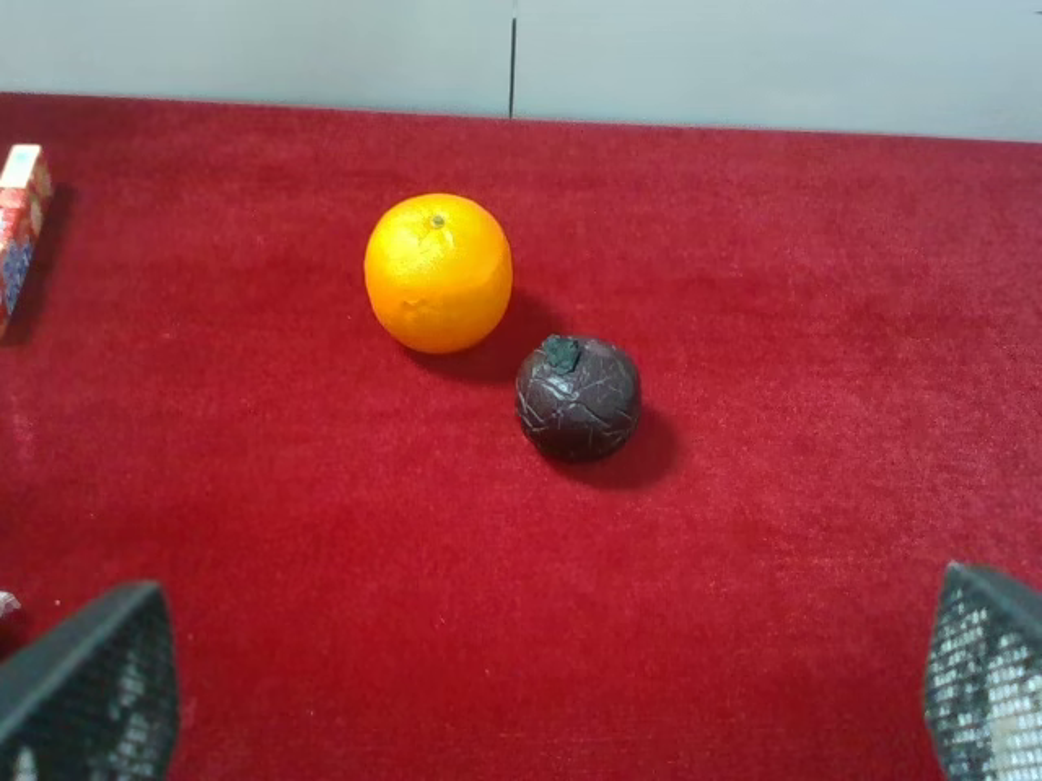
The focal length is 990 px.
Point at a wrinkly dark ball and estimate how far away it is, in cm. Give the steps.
Location: (577, 383)
Opposite edges: (577, 337), (577, 461)
Size in the image = 461 - 337 = 124 px
Real size ≈ 5.7 cm
Distance = focal length · real size / size in the image = 990 · 5.7 / 124 = 45.5 cm
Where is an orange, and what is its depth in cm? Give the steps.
Location: (440, 272)
Opposite edges: (438, 194), (438, 352)
Size in the image = 352 - 194 = 158 px
Real size ≈ 7.7 cm
Distance = focal length · real size / size in the image = 990 · 7.7 / 158 = 48.2 cm
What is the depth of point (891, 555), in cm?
44.9
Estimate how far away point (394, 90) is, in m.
0.687
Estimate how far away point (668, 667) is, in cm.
40.7
